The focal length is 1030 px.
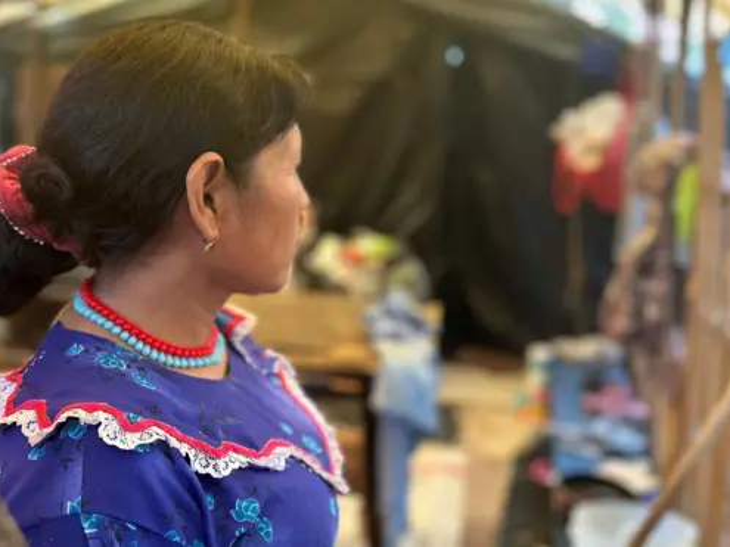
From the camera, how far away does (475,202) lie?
168 inches

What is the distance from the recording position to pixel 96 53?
76 centimetres

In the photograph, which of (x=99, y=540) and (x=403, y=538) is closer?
(x=99, y=540)

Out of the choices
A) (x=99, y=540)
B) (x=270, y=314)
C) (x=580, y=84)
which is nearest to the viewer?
(x=99, y=540)

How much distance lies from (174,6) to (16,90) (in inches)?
26.5

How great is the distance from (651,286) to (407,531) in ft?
3.55

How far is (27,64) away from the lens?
378 centimetres

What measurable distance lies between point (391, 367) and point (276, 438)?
1.80m

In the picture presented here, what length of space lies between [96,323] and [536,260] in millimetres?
3591

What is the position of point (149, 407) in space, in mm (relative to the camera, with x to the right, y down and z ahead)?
(-155, 96, 738)

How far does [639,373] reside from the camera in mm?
2672

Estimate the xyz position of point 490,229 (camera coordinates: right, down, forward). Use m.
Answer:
(0.52, -0.18, 4.28)

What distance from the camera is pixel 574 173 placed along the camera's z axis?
4.08m

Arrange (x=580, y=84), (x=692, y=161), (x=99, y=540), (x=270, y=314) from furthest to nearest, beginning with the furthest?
(x=580, y=84)
(x=270, y=314)
(x=692, y=161)
(x=99, y=540)

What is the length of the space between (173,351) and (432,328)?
208 centimetres

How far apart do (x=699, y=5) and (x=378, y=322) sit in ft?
3.90

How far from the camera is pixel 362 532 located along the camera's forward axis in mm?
2791

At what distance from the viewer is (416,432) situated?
2.77 m

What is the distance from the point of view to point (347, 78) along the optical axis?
4.14 meters

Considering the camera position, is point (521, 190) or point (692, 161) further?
point (521, 190)

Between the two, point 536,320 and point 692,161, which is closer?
point 692,161

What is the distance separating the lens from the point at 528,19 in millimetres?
4022

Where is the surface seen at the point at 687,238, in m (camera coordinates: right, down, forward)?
(0.69, -0.08, 2.23)
